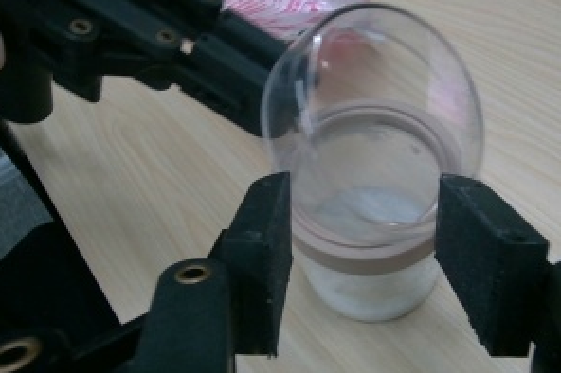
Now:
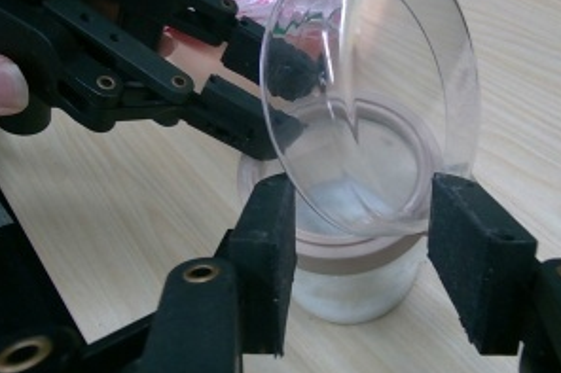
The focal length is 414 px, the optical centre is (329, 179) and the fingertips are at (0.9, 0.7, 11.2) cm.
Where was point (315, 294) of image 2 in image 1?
[337, 292]
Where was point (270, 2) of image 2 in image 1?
[298, 10]
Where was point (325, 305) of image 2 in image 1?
[347, 303]
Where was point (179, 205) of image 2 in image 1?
[211, 206]
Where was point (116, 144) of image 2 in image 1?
[151, 147]
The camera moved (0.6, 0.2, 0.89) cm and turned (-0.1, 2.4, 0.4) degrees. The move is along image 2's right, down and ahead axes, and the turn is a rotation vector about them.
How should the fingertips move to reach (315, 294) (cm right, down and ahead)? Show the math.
Same point in image 1: (337, 292)
Lens distortion: small
Corrected for the turn = (337, 292) rotated by (0.1, -2.4, -0.4) degrees = (320, 291)
Disparity in x = 320 − 315 = 5 px, too small to triangulate
Depth ≈ 18.3 cm
Right of the camera = (x − centre x) × depth ÷ focal length = (315 − 329) × 18.3 ÷ 414 = -0.6 cm
Down from the camera = (y − centre y) × depth ÷ focal length = (294 − 179) × 18.3 ÷ 414 = 5.1 cm
From the fingertips = (right, down, depth) − fingertips = (-0.6, 5.1, 18.3) − (0.9, 0.7, 11.2) = (-1.5, 4.4, 7.1) cm
Between the fingers? no
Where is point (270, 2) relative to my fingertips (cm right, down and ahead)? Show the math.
Same point in image 1: (298, 10)
Lens distortion: small
Corrected for the turn = (298, 10) rotated by (0.1, -2.4, -0.4) degrees = (279, 9)
Disparity in x = 279 − 270 = 9 px, too small to triangulate
Depth ≈ 32.1 cm
Right of the camera = (x − centre x) × depth ÷ focal length = (270 − 329) × 32.1 ÷ 414 = -4.6 cm
Down from the camera = (y − centre y) × depth ÷ focal length = (2 − 179) × 32.1 ÷ 414 = -13.7 cm
From the fingertips = (right, down, depth) − fingertips = (-4.6, -13.7, 32.1) − (0.9, 0.7, 11.2) = (-5.5, -14.4, 20.9) cm
Between the fingers? no
